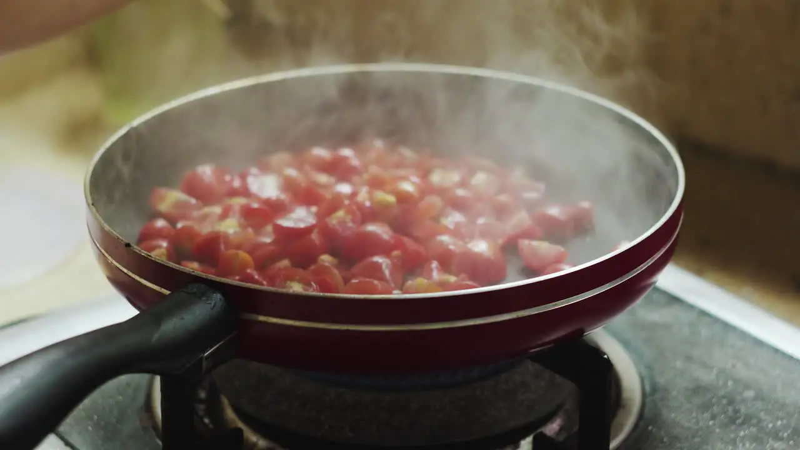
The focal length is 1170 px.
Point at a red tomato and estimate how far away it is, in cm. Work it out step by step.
Pixel: (368, 242)
Edge pixels: (342, 250), (394, 233)
Apparent size = √((394 − 342)² + (250 − 233)²) = 55 px
True size ≈ 2.4 cm
Distance = focal length × true size / apparent size = 1170 × 2.4 / 55 = 51.1 cm
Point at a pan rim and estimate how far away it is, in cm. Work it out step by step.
Pixel: (390, 67)
Edge pixels: (93, 159), (679, 159)
Apparent size = 679 − 93 = 586 px
True size ≈ 30.0 cm
Distance = focal length × true size / apparent size = 1170 × 30.0 / 586 = 59.9 cm
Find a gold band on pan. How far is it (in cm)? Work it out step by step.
Pixel: (412, 325)
Edge pixels: (108, 261), (676, 237)
Apparent size = √((676 − 108)² + (261 − 237)²) = 569 px
True size ≈ 20.4 cm
Distance = focal length × true size / apparent size = 1170 × 20.4 / 569 = 41.9 cm
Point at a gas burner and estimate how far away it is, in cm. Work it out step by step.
Pixel: (430, 407)
Edge pixels: (154, 415), (642, 399)
Apparent size = √((642 − 154)² + (415 − 399)²) = 488 px
True size ≈ 20.9 cm
Distance = focal length × true size / apparent size = 1170 × 20.9 / 488 = 50.1 cm
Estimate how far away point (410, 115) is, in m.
0.653
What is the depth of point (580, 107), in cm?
58.9
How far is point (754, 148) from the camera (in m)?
0.703
